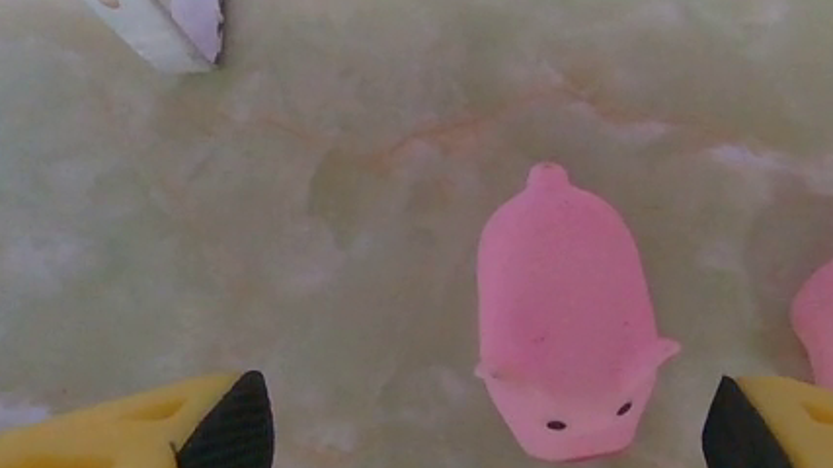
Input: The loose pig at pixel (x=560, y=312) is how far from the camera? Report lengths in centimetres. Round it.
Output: 12 centimetres
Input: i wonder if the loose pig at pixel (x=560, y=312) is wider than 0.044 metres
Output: no
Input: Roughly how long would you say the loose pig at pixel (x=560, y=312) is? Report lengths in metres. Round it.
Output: 0.04 metres
